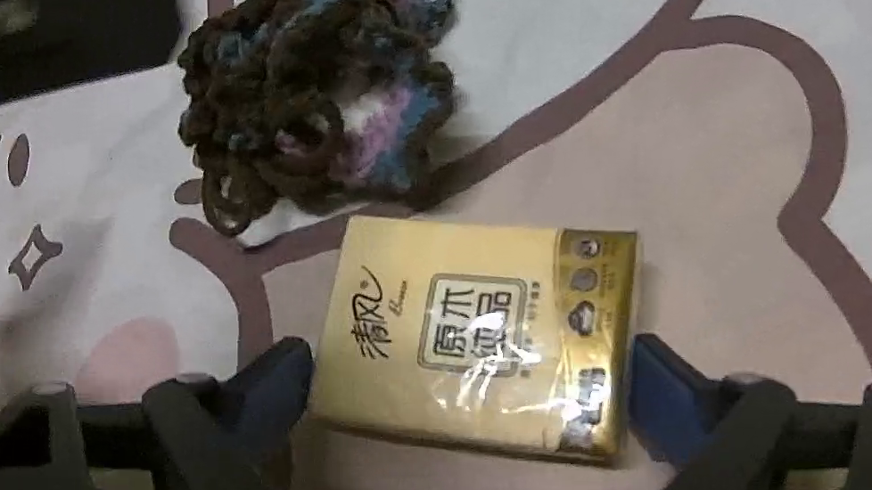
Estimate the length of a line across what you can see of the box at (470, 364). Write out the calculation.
Actual size ~ 5.1 cm
Endpoints: (464, 445), (482, 226)
Apparent size = sqrt((482 - 464)**2 + (445 - 226)**2) = 220 px
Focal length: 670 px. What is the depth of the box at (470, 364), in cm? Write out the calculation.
Depth = focal length * actual size / apparent size = 670 * 5.1 / 220 = 15.5 cm
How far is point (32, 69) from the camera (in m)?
0.078
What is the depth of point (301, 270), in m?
0.192
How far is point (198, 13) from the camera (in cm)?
25.0
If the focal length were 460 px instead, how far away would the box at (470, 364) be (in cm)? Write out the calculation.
Depth = focal length * actual size / apparent size = 460 * 5.1 / 220 = 10.7 cm
